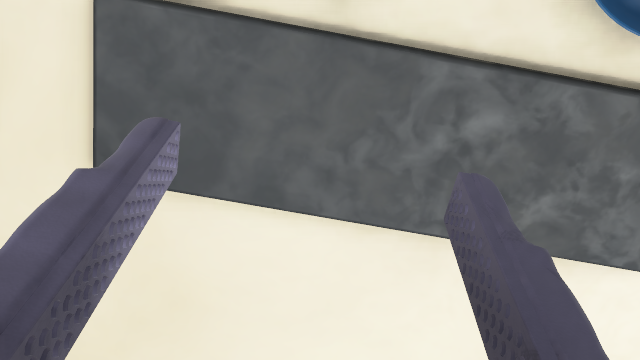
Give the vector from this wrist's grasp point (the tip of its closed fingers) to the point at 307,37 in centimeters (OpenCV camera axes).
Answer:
(-1.0, -12.6, 34.5)

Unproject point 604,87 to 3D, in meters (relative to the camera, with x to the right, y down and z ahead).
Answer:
(0.263, -0.086, 0.526)

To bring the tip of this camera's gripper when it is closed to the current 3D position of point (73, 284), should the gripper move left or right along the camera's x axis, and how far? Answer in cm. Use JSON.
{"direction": "left", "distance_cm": 4.1}

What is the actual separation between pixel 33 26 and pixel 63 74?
0.164 feet

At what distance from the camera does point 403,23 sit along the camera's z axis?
0.52 m

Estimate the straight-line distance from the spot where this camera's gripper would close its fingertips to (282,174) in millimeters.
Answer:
408

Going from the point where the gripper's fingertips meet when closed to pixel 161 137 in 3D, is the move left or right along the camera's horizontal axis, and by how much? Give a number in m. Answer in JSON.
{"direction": "left", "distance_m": 0.041}

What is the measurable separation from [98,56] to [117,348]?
373mm

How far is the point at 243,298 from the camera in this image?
0.67 meters

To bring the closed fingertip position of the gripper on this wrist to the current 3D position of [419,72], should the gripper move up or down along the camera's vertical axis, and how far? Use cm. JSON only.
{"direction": "up", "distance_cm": 9.7}

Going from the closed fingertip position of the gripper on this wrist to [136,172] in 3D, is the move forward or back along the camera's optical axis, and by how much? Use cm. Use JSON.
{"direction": "back", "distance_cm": 3.7}

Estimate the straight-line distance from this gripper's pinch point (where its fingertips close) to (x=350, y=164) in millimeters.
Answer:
400

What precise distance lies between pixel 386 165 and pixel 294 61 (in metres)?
0.14

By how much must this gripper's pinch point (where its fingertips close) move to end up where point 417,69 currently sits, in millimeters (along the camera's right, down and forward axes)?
(91, -99, 355)

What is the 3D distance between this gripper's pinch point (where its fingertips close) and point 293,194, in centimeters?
41.7

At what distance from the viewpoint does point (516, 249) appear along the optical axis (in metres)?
0.13

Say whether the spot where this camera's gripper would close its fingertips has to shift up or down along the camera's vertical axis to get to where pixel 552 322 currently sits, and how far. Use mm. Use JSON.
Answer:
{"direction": "down", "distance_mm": 29}

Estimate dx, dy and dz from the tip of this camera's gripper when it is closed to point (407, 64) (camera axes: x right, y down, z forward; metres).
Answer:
(0.081, -0.103, 0.353)

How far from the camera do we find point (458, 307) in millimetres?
662

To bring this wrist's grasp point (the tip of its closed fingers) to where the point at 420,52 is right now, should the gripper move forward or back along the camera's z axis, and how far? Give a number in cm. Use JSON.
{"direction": "forward", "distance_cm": 35.0}
